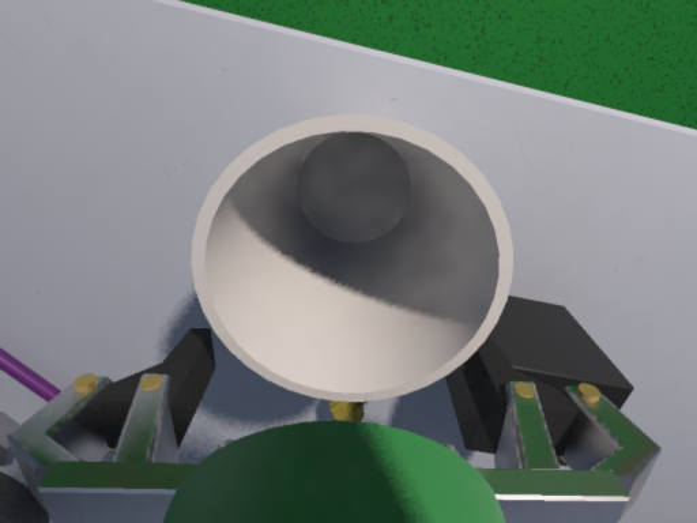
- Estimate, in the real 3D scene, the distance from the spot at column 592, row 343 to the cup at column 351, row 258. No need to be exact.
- The estimated distance from the cup at column 351, row 258 to the spot at column 592, row 343 is 4 inches.
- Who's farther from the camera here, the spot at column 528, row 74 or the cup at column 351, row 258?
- Of the spot at column 528, row 74 and the cup at column 351, row 258, the one sitting further away is the spot at column 528, row 74.
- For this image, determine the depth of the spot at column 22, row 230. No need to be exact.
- The spot at column 22, row 230 has a depth from the camera of 7 inches.
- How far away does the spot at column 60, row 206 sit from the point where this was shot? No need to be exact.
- As far as I can tell, the spot at column 60, row 206 is 7 inches from the camera.
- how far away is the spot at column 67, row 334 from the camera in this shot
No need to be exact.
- Seen from the camera, the spot at column 67, row 334 lies at a depth of 8 inches.
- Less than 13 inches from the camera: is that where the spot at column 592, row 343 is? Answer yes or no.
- yes
